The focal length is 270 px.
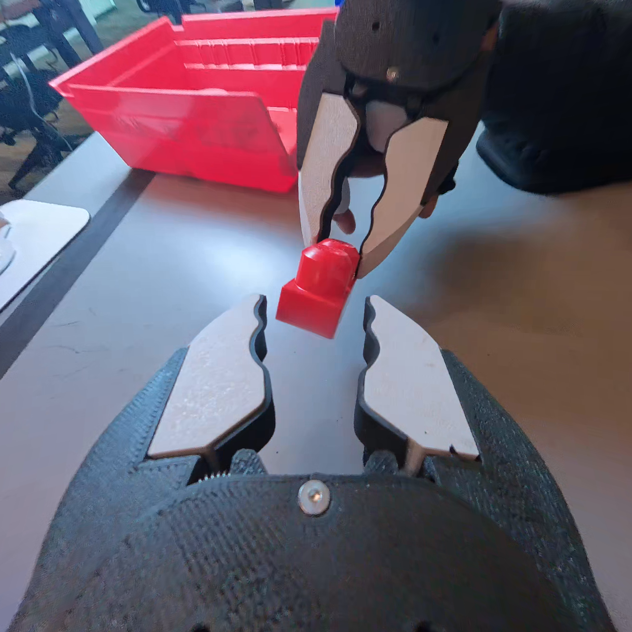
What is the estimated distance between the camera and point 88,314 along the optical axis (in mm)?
260

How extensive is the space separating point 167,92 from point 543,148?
353 mm

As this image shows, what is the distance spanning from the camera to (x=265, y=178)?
0.304m

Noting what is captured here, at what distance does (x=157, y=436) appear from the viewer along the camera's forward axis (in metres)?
0.064

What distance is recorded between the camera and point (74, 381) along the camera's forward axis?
0.224 metres

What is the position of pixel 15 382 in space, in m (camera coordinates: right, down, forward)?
(-0.262, 0.058, 0.231)

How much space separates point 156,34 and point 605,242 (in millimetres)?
603

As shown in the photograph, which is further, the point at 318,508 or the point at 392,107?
the point at 392,107

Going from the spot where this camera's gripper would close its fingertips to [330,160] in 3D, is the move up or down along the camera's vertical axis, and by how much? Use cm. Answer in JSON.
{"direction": "up", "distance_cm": 8.1}

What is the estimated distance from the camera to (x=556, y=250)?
0.758 ft

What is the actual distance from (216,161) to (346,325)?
0.251 meters

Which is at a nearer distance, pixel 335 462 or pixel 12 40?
pixel 335 462

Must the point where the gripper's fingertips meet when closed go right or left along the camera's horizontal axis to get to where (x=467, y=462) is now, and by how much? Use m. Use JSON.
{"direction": "right", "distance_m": 0.035}

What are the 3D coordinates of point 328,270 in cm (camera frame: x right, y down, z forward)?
(0.6, -2.1, 12.3)

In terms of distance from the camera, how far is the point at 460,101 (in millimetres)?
133

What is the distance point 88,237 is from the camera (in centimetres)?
32.0

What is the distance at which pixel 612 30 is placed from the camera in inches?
6.84

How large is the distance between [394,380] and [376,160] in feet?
0.585

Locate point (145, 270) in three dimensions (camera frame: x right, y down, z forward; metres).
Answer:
(-0.181, -0.048, 0.281)

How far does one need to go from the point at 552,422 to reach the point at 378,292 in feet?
0.475

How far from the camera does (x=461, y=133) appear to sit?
136 millimetres

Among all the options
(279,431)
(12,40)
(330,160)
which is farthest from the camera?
(12,40)

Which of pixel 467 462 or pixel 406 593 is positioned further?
pixel 467 462

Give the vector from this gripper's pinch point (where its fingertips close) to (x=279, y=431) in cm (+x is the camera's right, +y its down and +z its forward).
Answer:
(-2.5, 9.0, 4.2)

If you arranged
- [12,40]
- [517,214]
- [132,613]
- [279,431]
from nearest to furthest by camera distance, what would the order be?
[132,613] < [279,431] < [517,214] < [12,40]

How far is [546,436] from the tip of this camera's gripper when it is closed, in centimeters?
16.8

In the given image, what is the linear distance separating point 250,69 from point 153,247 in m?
0.307
